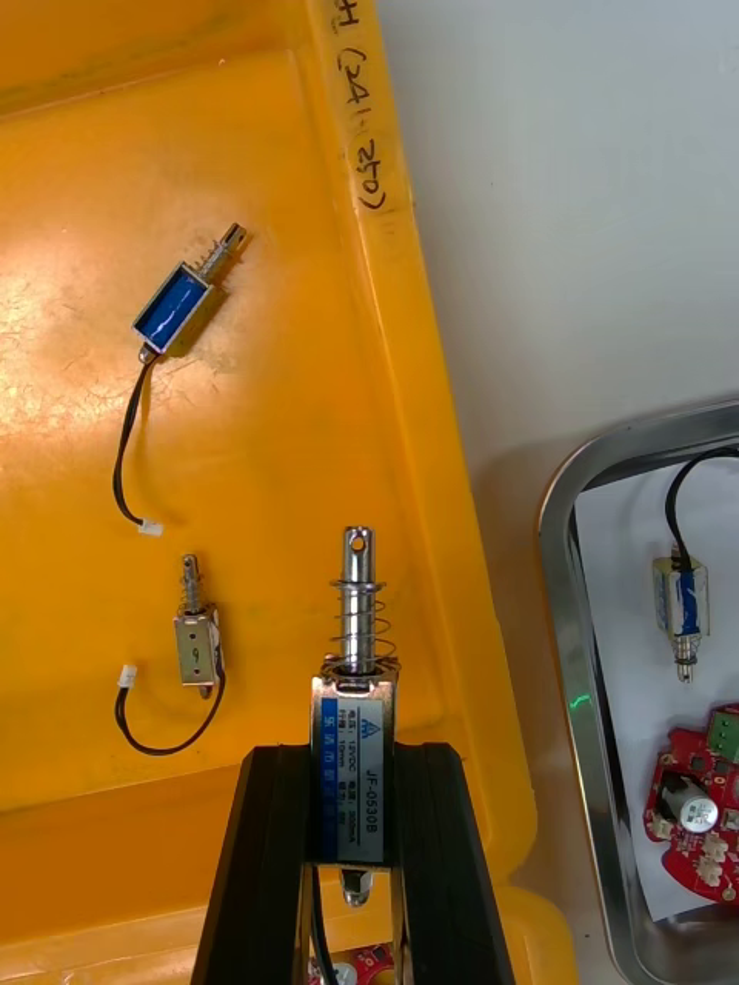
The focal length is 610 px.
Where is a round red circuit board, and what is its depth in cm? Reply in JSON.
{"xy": [712, 867], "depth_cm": 25.8}
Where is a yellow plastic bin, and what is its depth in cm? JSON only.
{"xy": [324, 374], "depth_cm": 22.9}
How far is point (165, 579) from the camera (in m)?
0.25
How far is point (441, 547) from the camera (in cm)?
17.5
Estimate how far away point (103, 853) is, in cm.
23.5
